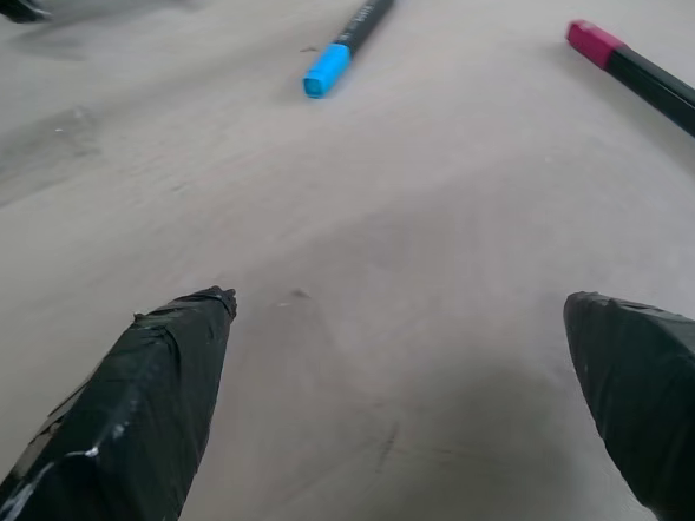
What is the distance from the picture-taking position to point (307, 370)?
0.11 metres

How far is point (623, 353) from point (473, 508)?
0.04 meters

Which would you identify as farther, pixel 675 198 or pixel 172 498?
pixel 675 198

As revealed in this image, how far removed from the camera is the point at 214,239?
0.14 metres

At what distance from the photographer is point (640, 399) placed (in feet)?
0.23

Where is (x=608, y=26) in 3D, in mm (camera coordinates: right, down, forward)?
(116, -104, 205)

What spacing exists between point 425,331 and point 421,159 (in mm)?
66

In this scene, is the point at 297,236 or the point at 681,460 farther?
the point at 297,236

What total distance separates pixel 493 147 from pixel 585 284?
59 mm

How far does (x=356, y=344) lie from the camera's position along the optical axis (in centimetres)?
11.2

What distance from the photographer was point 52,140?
18.4 cm

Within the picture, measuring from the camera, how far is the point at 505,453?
0.09 m

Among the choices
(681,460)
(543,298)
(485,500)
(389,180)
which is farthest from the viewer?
(389,180)

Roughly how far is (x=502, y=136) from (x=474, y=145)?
1.1cm

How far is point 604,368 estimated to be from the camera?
0.266ft

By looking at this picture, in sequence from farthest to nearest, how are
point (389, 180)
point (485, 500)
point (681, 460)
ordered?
point (389, 180)
point (485, 500)
point (681, 460)

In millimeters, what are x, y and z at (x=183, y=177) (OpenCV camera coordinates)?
(-56, -28, 160)

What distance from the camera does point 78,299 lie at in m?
0.13

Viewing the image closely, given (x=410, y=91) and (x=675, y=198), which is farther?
(x=410, y=91)

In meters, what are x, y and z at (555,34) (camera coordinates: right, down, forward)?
(0.092, -0.100, 0.204)

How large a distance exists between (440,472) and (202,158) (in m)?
0.13

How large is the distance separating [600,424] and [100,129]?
195 mm

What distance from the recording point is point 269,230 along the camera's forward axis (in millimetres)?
140
